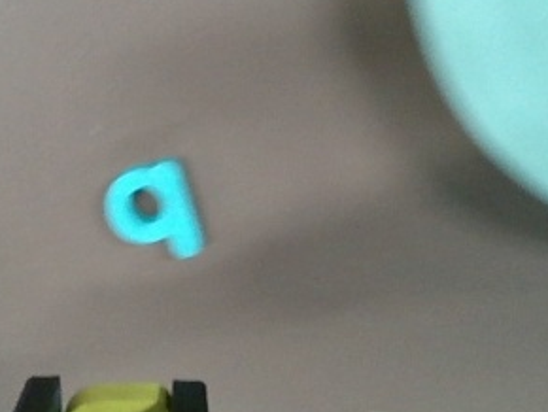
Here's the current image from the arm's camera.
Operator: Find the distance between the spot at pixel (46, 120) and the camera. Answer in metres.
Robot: It's 0.217 m away.
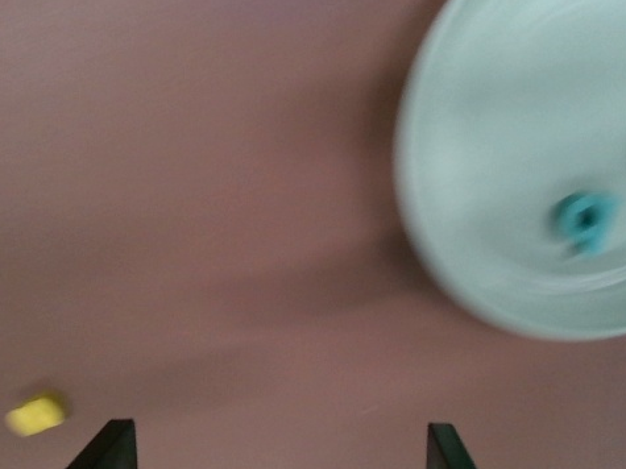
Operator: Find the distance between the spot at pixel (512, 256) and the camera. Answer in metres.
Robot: It's 0.256 m away.
